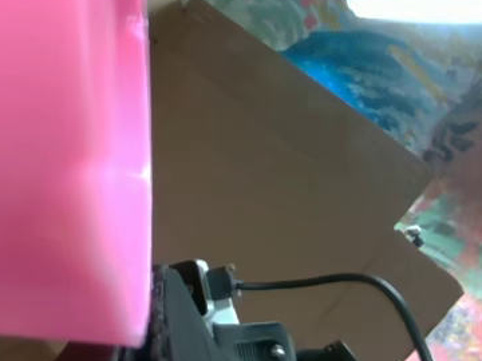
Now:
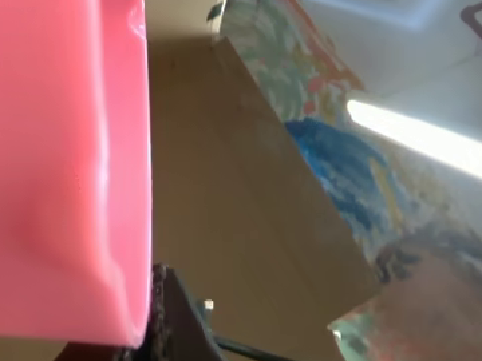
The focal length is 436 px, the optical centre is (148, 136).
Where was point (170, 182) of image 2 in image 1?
[194, 151]
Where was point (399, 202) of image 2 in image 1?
[434, 77]
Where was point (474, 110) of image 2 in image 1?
out of view
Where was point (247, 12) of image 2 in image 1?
out of view
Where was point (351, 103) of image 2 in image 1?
[350, 1]
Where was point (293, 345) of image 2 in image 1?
[367, 257]
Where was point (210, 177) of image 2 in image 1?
[230, 131]
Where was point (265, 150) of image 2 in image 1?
[272, 85]
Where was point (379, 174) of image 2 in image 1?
[404, 58]
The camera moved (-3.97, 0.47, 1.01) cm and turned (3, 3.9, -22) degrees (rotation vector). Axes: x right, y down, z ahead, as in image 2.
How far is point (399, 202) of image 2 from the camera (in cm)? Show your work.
Match in image 1: (434, 77)
Lens distortion: small
Without the rotation = (434, 77) rotated by (-3, -3.9, 22) degrees = (391, 203)
Disparity in x = 391 - 399 = -8 px, too small to triangulate
Estimated depth: about 261.8 cm
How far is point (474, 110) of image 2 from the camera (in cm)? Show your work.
Match in image 1: out of view, so can't triangulate
Estimated depth: about 217.2 cm
